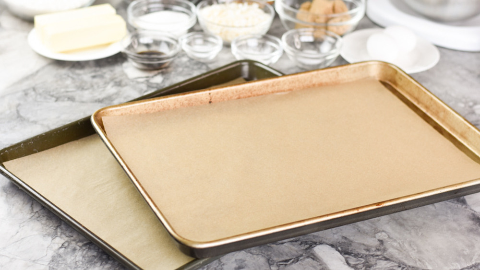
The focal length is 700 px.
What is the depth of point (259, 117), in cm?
78.9
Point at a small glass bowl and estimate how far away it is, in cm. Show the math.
Pixel: (311, 47)
Endpoints: (282, 44), (340, 50)
Size in the image = √((340 − 282)² + (50 − 44)²) = 58 px
Real size ≈ 8.2 cm
Distance from the camera = focal length × real size ÷ size in the image = 700 × 8.2 ÷ 58 = 99.0 cm
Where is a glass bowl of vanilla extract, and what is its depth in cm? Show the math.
Pixel: (150, 49)
Endpoints: (122, 47), (180, 50)
Size in the image = √((180 − 122)² + (50 − 47)²) = 58 px
Real size ≈ 7.9 cm
Distance from the camera = focal length × real size ÷ size in the image = 700 × 7.9 ÷ 58 = 95.3 cm
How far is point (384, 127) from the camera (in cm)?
78.9
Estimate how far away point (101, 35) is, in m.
0.945
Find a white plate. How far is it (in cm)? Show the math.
Pixel: (402, 62)
Endpoints: (343, 43), (438, 60)
Size in the image = √((438 − 343)² + (60 − 43)²) = 97 px
Real size ≈ 13.4 cm
Distance from the camera = focal length × real size ÷ size in the image = 700 × 13.4 ÷ 97 = 96.7 cm
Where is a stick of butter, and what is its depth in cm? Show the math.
Pixel: (80, 28)
Endpoints: (37, 32), (125, 23)
Size in the image = √((125 − 37)² + (32 − 23)²) = 88 px
Real size ≈ 11.8 cm
Distance from the camera = focal length × real size ÷ size in the image = 700 × 11.8 ÷ 88 = 93.9 cm
